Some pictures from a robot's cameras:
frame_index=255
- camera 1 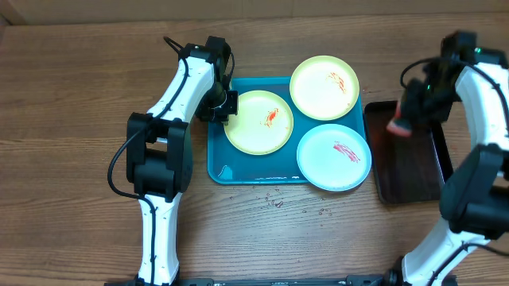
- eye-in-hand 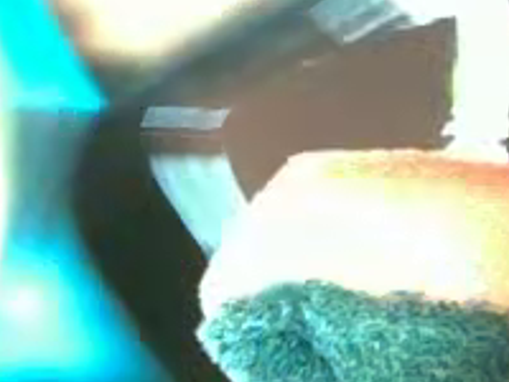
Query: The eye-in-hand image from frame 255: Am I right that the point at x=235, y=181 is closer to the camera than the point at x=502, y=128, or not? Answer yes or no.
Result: No.
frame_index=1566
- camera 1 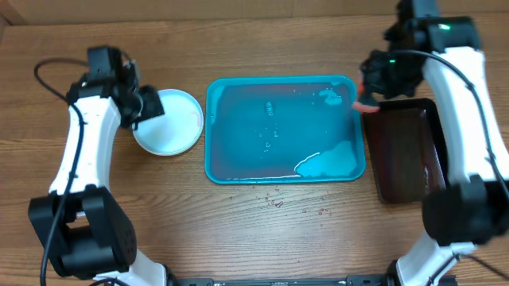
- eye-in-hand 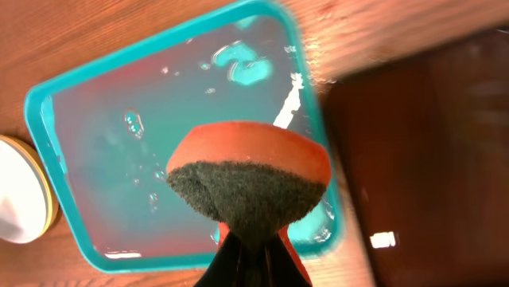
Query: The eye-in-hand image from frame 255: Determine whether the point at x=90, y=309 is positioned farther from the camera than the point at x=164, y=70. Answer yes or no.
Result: Yes.
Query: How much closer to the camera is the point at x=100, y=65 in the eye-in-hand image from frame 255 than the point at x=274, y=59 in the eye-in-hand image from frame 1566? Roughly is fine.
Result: 76 mm.
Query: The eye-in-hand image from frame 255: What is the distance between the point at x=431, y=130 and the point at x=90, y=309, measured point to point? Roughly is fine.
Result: ~105 mm.
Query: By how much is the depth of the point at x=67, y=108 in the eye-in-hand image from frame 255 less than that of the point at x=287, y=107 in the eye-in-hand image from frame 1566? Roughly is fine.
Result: 78 mm.
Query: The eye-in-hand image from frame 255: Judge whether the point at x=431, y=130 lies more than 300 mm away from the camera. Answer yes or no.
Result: No.
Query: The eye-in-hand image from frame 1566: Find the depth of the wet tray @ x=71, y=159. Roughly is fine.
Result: ~395 mm.
